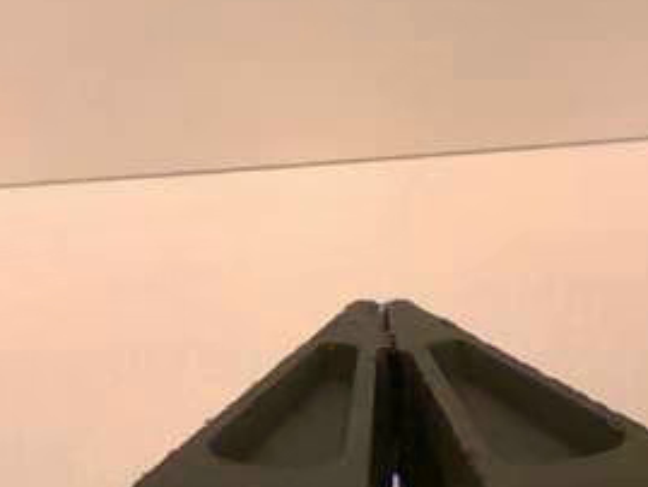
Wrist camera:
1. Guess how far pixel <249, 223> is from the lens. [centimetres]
67.9 centimetres
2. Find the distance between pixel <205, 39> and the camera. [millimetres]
642 millimetres
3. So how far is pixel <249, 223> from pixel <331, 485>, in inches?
23.4 inches
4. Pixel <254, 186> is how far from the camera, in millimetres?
704 millimetres
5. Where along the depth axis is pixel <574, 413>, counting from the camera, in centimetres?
10.2 centimetres
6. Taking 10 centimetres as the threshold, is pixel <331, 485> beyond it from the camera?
Nope
